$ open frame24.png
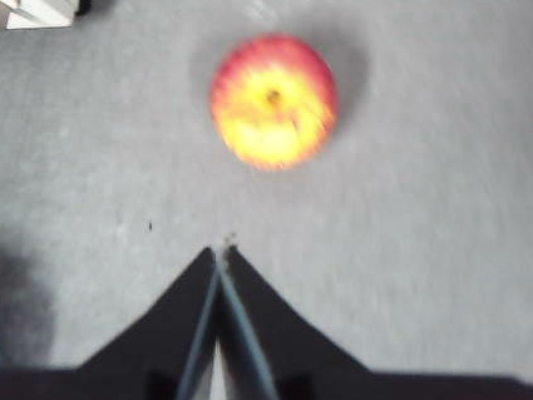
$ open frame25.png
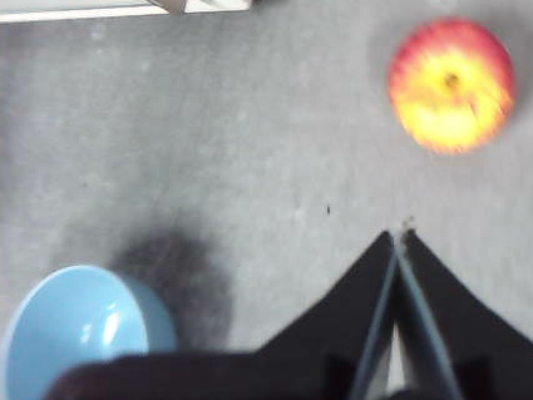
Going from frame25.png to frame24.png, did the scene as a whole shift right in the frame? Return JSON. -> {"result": "no"}
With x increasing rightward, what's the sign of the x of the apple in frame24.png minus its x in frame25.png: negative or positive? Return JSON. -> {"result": "negative"}
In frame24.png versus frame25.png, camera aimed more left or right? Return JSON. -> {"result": "right"}
